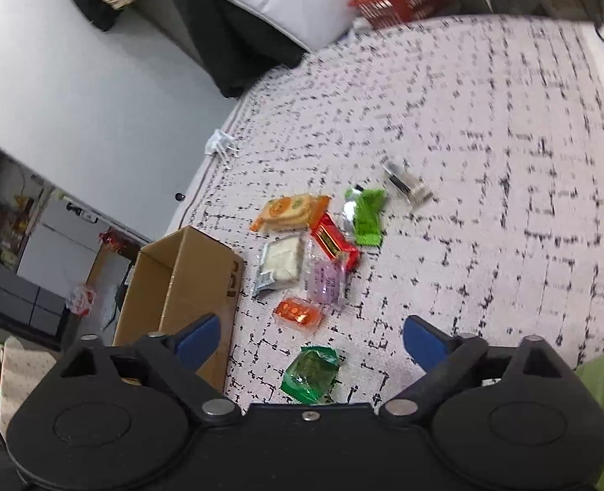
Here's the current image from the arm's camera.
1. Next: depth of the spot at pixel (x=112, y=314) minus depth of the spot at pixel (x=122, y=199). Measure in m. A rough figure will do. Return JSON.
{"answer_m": 0.4}
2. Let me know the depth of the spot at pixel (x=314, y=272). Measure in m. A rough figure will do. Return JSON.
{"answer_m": 0.3}
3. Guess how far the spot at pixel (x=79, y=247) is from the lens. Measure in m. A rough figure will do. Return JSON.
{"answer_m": 2.1}
